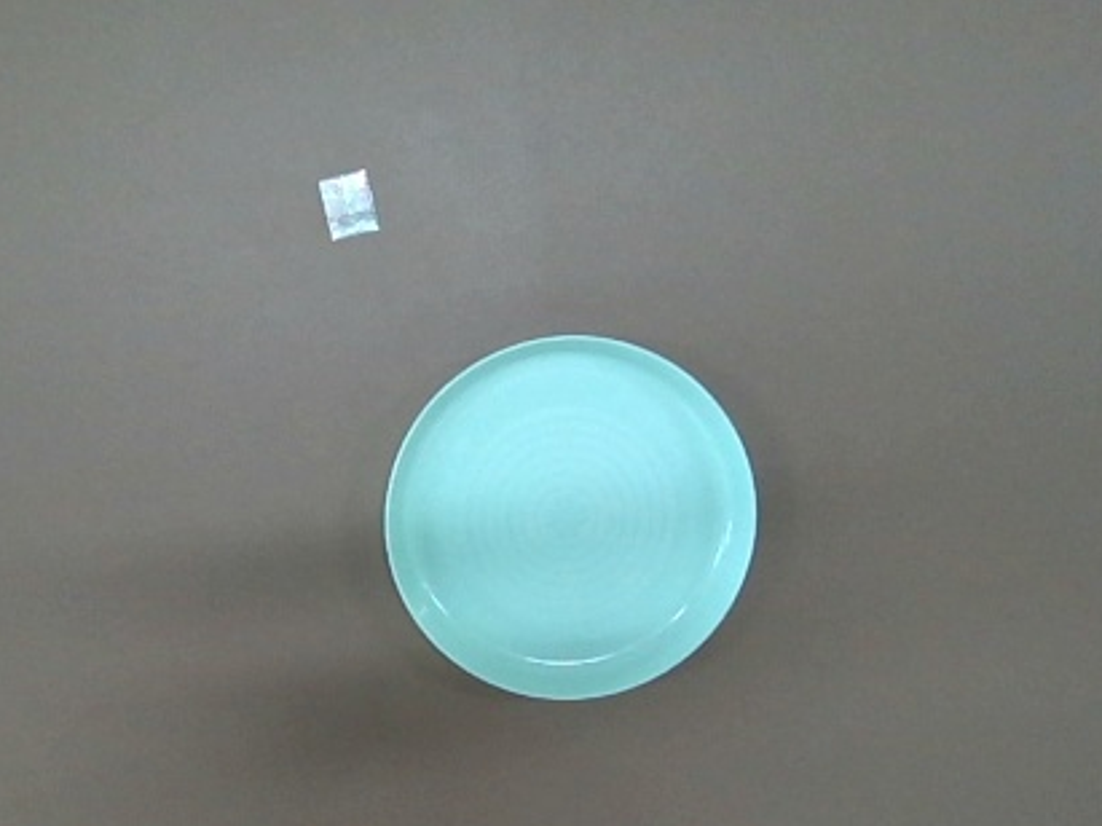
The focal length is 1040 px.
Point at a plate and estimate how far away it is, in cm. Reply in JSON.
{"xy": [572, 510], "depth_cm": 52.9}
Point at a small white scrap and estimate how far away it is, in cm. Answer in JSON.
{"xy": [352, 215], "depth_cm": 50.5}
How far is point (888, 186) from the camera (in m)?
0.50
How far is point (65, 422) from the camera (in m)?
0.53
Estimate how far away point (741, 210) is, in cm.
50.1
